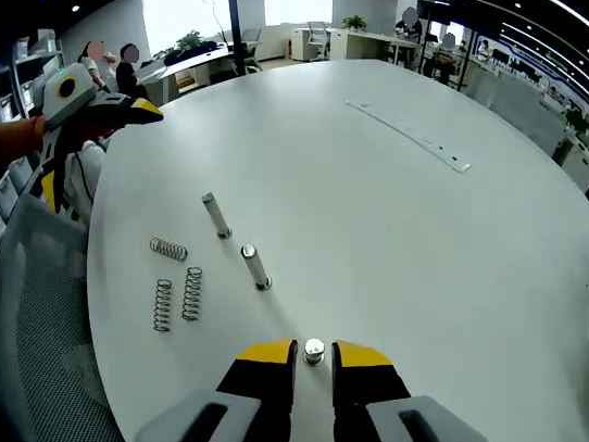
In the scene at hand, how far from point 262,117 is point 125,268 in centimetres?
36.5

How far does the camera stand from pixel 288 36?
3.682 meters

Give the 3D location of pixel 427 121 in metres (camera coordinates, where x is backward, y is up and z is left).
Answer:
(-0.424, 0.232, -0.296)

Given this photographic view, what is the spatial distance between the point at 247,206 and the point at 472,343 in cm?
29.2

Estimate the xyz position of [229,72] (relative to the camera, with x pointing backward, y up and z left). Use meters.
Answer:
(-2.007, 1.579, 0.702)

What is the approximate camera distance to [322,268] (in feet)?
0.712

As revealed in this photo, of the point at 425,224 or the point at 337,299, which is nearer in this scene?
the point at 337,299

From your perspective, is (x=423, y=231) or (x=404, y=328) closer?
(x=404, y=328)

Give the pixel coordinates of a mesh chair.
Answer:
(41, 333)

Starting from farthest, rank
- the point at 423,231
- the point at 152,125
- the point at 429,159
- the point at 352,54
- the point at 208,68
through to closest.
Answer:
1. the point at 352,54
2. the point at 208,68
3. the point at 152,125
4. the point at 429,159
5. the point at 423,231

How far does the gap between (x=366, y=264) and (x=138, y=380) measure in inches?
10.27

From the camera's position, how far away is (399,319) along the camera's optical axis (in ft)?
0.584

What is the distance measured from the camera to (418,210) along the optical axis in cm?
25.9

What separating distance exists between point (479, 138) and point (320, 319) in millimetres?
554

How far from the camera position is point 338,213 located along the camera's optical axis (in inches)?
10.23

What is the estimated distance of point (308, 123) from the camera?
405mm

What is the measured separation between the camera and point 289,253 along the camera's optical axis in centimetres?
23.0

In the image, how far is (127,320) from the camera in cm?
18.4
